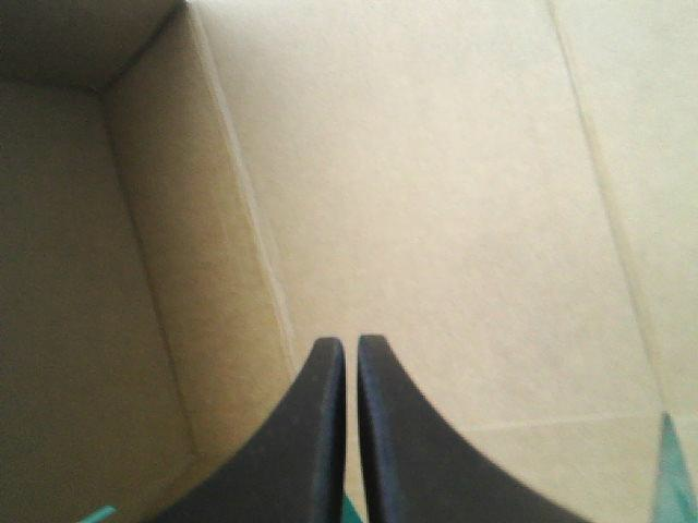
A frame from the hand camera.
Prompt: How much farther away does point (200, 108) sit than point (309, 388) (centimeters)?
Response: 25.0

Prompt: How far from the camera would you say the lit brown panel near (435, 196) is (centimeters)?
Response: 27.4

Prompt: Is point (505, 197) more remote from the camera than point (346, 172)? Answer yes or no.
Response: No.

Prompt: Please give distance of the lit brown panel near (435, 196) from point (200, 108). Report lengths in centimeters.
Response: 16.6

